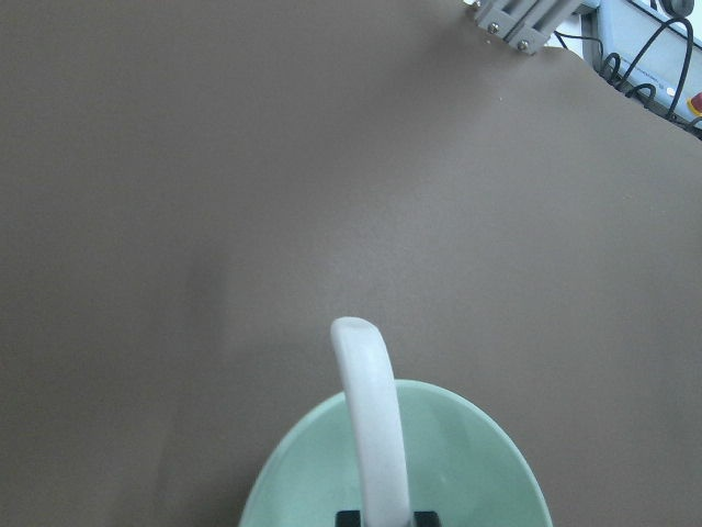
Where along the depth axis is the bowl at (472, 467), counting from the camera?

23.0 centimeters

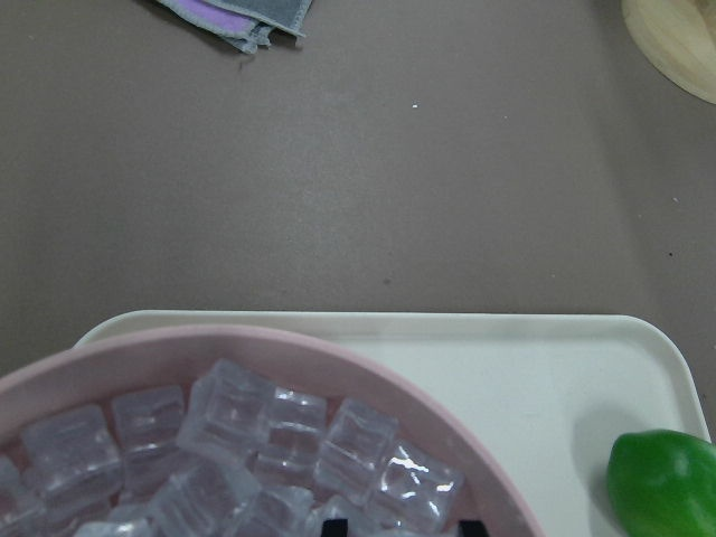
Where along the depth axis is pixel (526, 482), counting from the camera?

24.7 centimeters

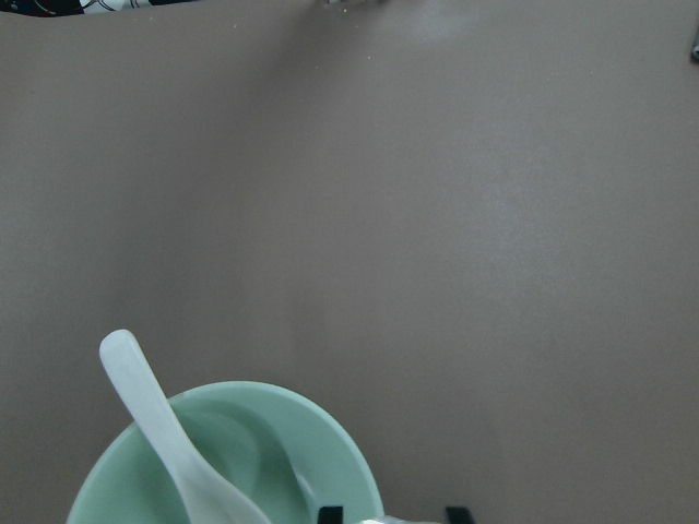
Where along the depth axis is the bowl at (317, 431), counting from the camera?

22.9 centimeters

